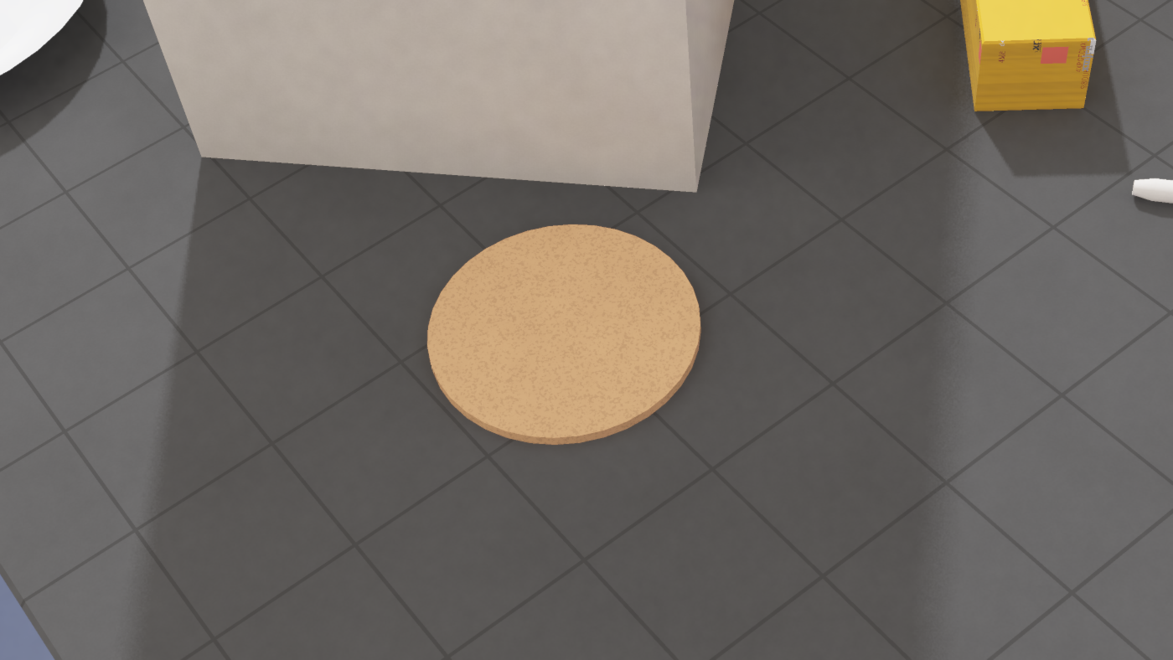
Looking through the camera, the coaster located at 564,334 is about 606 mm away.
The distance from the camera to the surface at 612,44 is 599 mm.
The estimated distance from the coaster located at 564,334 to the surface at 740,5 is 189 mm.
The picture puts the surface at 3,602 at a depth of 1501 mm.
